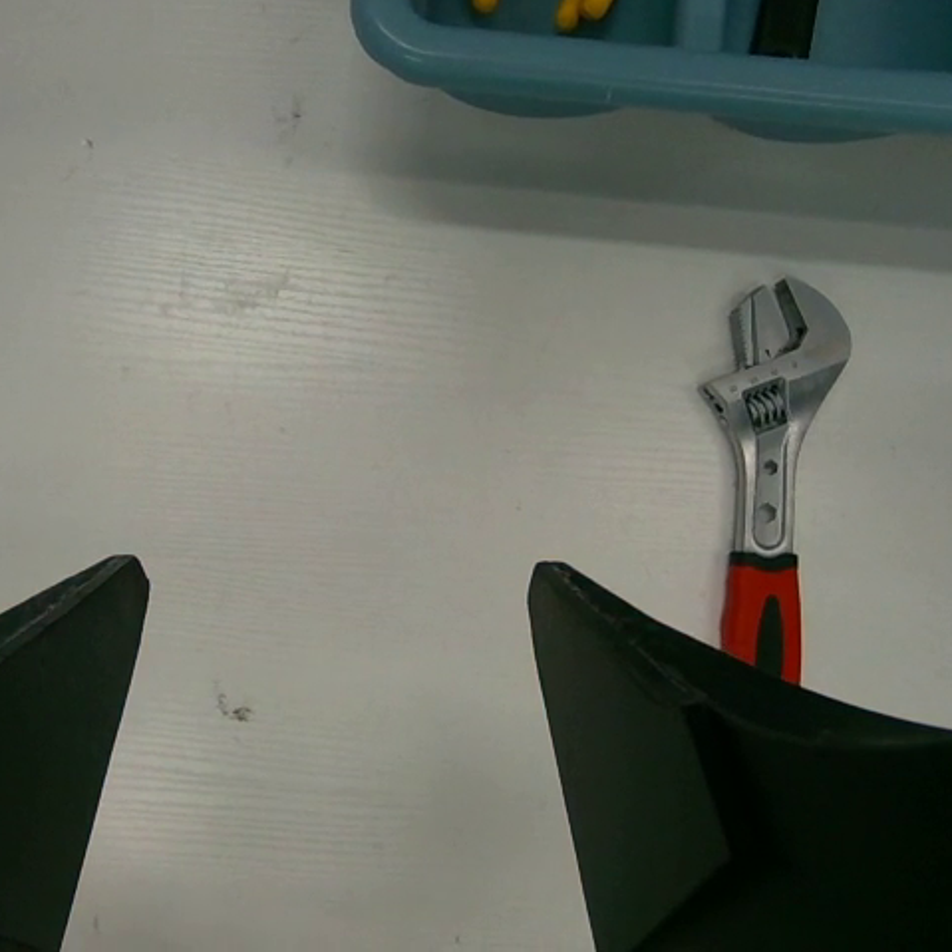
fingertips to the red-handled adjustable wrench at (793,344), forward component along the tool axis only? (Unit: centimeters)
About 18.5 centimeters, forward only.

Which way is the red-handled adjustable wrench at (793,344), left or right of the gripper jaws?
Right, judging by the image.

